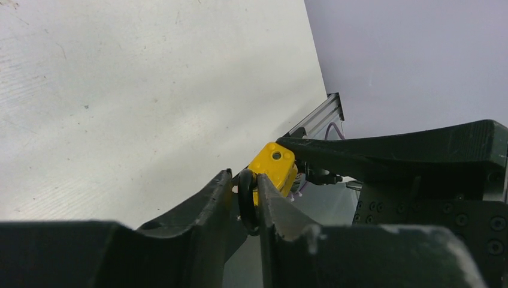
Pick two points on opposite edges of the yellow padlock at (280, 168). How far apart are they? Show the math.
Real size ≈ 3.2 cm
Edge pixels: (260, 152), (294, 179)
Apparent size = √((294 - 260)² + (179 - 152)²) = 43 px
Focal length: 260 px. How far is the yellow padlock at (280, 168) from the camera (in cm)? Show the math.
Distance = focal length × real size / apparent size = 260 × 3.2 / 43 = 19.3 cm
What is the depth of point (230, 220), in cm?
50.6
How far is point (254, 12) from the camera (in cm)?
53.2
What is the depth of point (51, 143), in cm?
30.7
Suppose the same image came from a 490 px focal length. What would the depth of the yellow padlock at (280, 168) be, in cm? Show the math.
Distance = focal length × real size / apparent size = 490 × 3.2 / 43 = 36.5 cm
